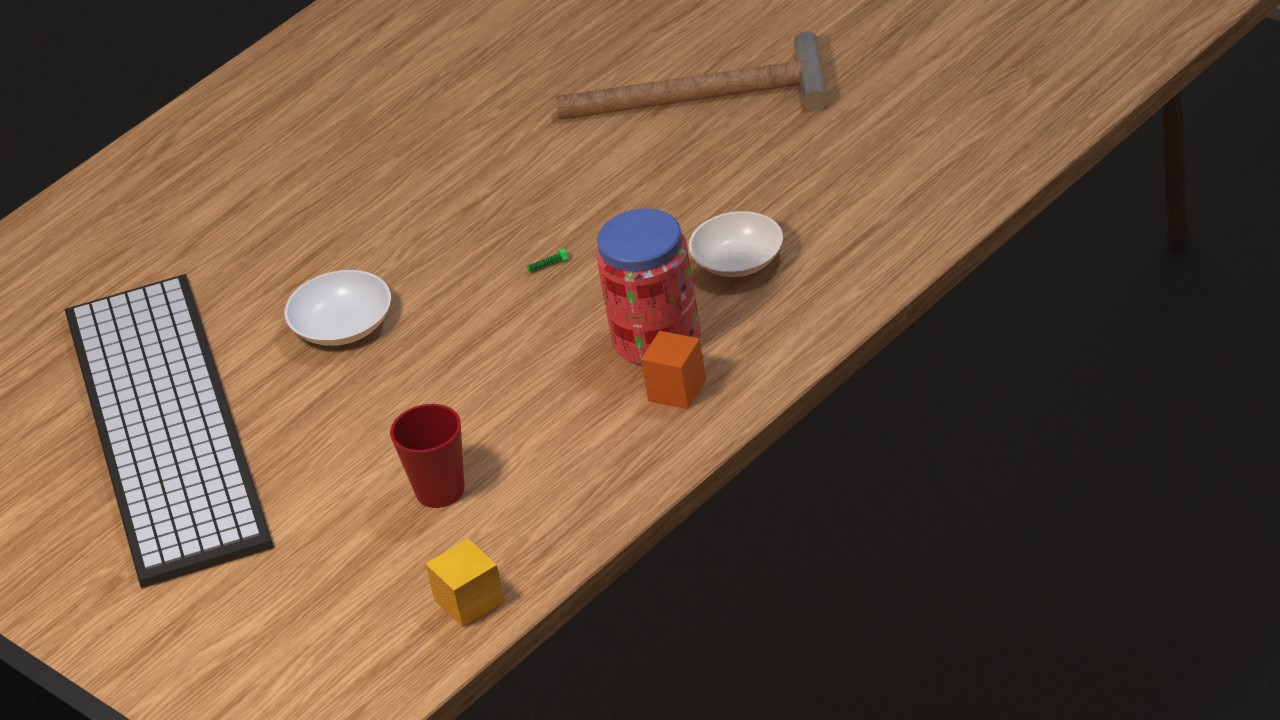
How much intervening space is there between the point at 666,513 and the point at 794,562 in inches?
48.74

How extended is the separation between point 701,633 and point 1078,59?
1.046 metres

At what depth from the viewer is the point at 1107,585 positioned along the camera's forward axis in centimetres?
435.5

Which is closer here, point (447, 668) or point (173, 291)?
point (447, 668)

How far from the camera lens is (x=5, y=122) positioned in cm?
544.2

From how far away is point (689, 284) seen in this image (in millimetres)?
3364

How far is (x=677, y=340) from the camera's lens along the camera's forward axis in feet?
10.957

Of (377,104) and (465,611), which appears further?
(377,104)

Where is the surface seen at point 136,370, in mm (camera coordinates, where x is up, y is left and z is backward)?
(-11, 506, -3474)

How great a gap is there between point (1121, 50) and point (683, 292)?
2.072ft

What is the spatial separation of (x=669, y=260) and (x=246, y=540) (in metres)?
0.484

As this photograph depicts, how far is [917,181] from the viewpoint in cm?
356.2

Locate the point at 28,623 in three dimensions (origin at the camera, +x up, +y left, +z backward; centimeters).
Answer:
(-24.7, 57.3, -324.1)

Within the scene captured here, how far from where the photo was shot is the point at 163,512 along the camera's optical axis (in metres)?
3.308

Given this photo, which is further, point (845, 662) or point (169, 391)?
point (845, 662)

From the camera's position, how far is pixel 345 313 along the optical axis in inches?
138.53

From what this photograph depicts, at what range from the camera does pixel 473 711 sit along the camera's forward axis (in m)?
4.338
